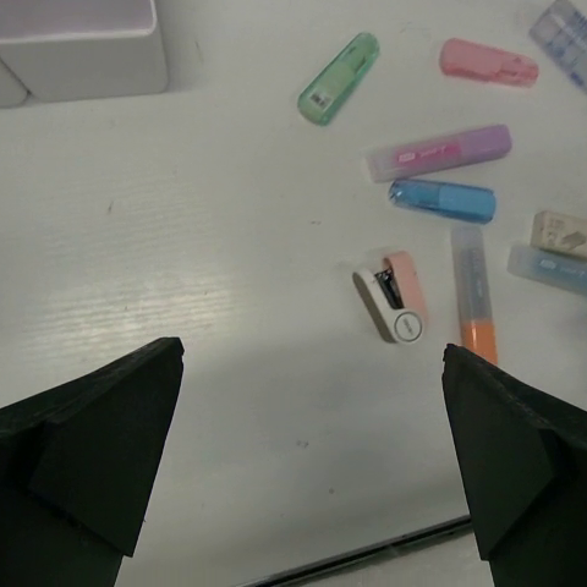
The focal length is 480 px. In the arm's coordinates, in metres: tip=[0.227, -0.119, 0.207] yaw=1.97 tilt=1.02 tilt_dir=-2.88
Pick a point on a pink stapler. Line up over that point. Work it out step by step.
Pink stapler: at (393, 296)
Spot straight below the gripper: (259, 354)
Offset right in the image ≈ 0.091 m
Offset up in the image ≈ 0.042 m
Image right, in the arm's axes = (cos(yaw), sin(yaw)) = (cos(1.97), sin(1.97)) = (-0.389, 0.921)
Image up, in the arm's axes = (-sin(yaw), cos(yaw)) = (-0.921, -0.389)
Move = offset right × image right + offset up × image up = 0.091 × (-0.389, 0.921) + 0.042 × (-0.921, -0.389) = (-0.074, 0.067) m
New position = tip + move = (0.227, -0.119) + (-0.074, 0.067) = (0.153, -0.052) m
Distance to move = √((-0.074)² + 0.067²) = 0.100 m
Lined up to begin with (within 0.02 m)? 0.100 ≥ 0.02, so no
